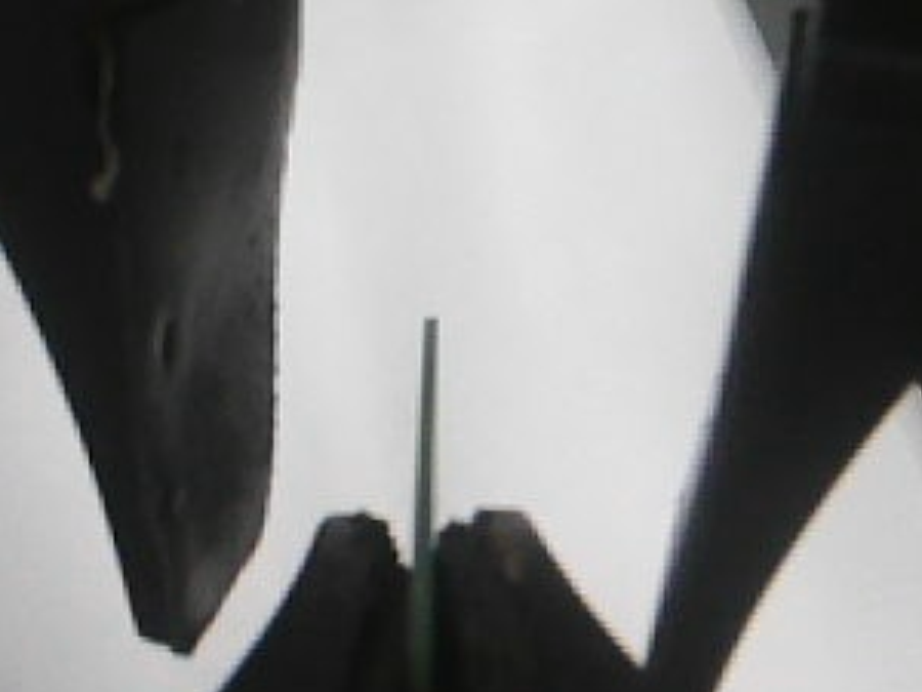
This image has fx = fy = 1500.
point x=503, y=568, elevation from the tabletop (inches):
8.2
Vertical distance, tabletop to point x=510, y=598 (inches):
8.4
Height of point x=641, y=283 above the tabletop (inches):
0.0
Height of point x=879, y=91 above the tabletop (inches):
8.9
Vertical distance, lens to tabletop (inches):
12.5
